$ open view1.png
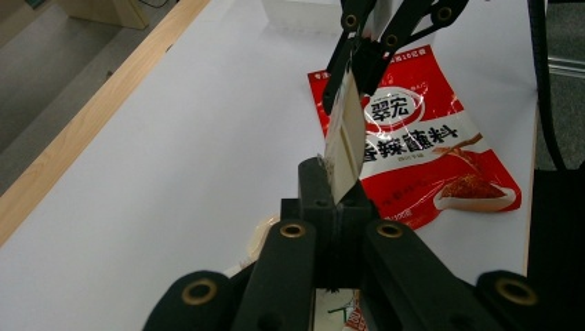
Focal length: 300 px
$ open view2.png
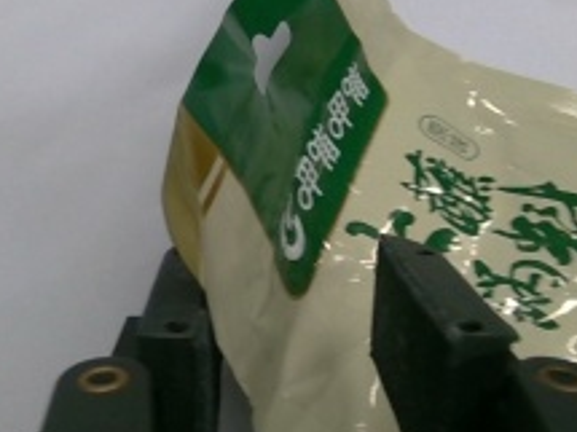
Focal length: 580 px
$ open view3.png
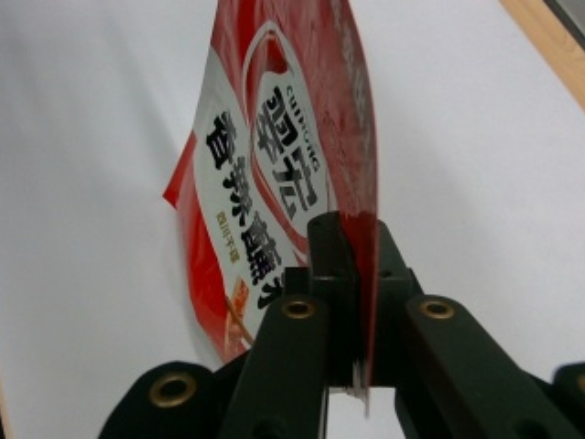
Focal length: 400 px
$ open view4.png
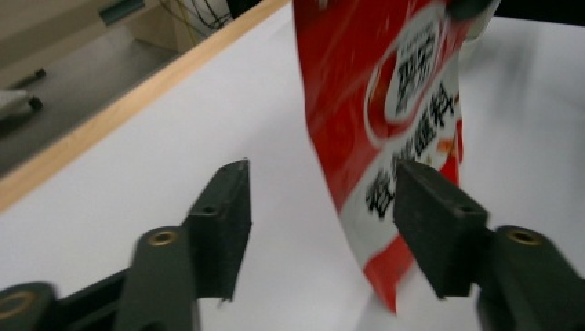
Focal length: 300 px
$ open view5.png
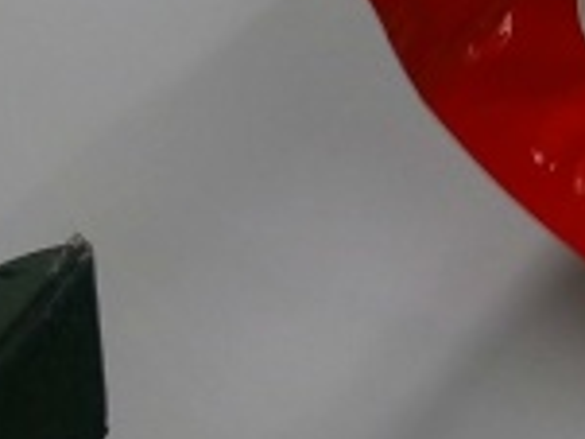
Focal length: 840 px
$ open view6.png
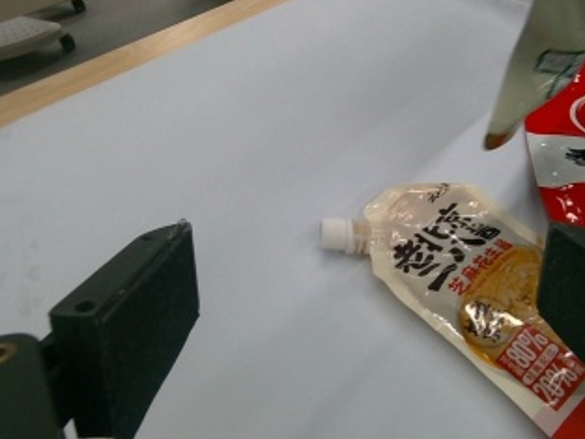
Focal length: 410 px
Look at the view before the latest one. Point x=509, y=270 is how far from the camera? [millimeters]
194 mm
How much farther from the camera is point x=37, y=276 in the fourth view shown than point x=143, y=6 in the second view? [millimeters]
94 mm
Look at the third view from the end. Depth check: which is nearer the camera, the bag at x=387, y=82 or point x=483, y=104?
the bag at x=387, y=82
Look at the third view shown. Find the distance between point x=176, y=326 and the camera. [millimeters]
245 mm
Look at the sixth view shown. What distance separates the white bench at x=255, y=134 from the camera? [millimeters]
305 mm
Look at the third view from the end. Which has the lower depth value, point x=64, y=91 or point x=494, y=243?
point x=494, y=243
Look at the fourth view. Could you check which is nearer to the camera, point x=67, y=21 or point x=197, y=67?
point x=197, y=67
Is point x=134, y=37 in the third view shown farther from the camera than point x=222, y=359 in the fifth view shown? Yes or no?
yes
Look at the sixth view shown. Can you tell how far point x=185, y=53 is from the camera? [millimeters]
390 mm
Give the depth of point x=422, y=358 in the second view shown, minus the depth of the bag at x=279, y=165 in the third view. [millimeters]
-61 mm
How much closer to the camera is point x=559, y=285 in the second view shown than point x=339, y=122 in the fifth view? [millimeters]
84 mm
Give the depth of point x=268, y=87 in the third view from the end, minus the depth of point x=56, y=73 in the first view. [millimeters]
-1058 mm
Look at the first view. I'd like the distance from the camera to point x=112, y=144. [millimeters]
384 mm
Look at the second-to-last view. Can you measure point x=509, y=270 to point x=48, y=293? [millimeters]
132 mm
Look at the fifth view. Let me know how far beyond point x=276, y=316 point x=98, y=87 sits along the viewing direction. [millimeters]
53 mm
